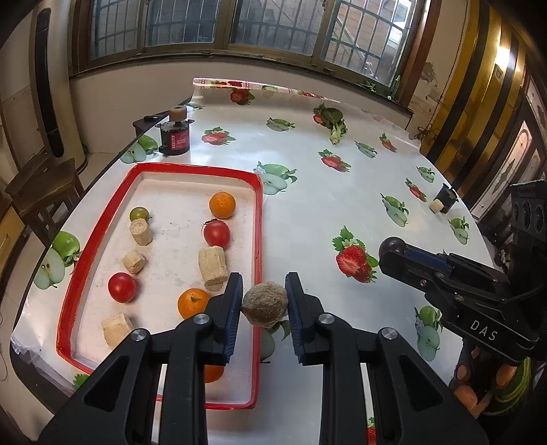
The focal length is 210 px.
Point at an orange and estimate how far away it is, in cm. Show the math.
Pixel: (223, 203)
Edges: (209, 205), (235, 205)
Size in pixels = 235 - 209 = 26 px
Real size ≈ 3.5 cm
Depth = focal length × real size / size in pixels = 210 × 3.5 / 26 = 28.3 cm
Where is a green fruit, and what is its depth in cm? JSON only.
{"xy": [139, 212], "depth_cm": 23.7}
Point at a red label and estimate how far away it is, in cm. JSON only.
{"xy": [179, 139], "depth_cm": 34.9}
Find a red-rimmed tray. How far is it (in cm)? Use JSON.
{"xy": [160, 184], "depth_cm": 30.7}
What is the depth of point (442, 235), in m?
0.37
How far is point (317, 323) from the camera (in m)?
0.08
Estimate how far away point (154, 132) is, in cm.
37.6
